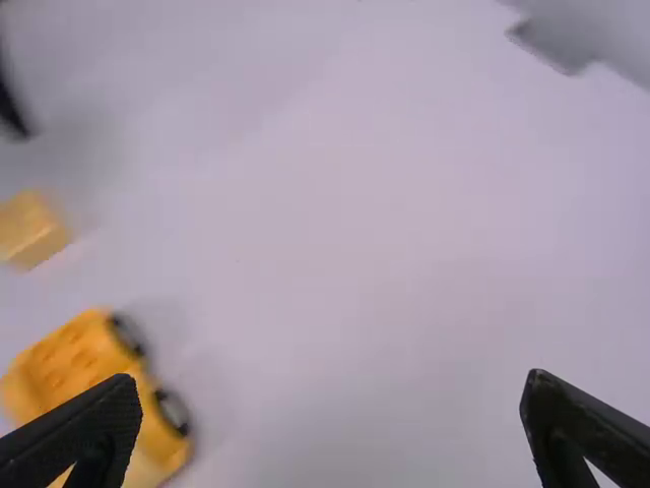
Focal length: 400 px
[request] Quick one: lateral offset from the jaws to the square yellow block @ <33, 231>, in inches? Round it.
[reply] About 7 in left, I think.
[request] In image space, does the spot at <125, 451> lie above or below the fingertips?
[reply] In the photo, the spot at <125, 451> is below the fingertips.
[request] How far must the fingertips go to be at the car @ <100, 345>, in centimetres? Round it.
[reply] It measures 15 cm.
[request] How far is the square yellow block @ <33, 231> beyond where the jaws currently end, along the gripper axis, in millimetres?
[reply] Something like 139 mm.
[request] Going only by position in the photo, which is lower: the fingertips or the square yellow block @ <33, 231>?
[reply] The fingertips are lower in the photo.
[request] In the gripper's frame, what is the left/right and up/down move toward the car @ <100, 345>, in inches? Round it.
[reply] It's 4 in left and 2 in down.
